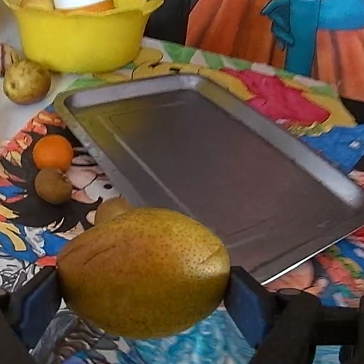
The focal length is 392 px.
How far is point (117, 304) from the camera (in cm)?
12.3
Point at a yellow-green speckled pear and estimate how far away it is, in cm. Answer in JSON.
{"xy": [141, 278], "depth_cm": 12.3}
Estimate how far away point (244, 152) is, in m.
0.375
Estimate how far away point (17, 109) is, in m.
0.417
